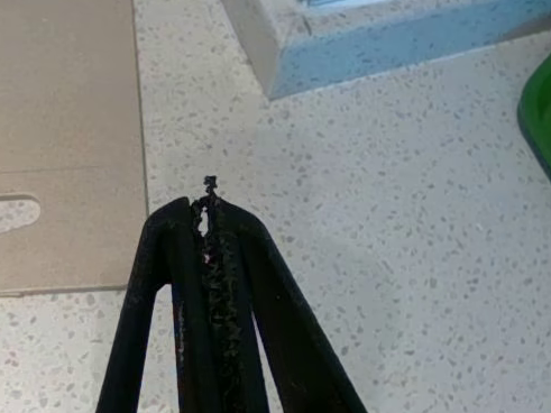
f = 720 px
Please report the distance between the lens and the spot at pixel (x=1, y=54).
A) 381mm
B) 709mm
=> A
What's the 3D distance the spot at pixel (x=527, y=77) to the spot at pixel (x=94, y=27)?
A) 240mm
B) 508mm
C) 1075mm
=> A
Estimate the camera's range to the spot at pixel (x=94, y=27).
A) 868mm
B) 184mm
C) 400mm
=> C
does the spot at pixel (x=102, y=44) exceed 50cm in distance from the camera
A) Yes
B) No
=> B
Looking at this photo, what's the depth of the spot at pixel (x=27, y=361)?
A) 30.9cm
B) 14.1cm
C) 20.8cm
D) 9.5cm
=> A
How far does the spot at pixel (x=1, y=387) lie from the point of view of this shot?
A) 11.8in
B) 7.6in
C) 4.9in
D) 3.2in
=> A
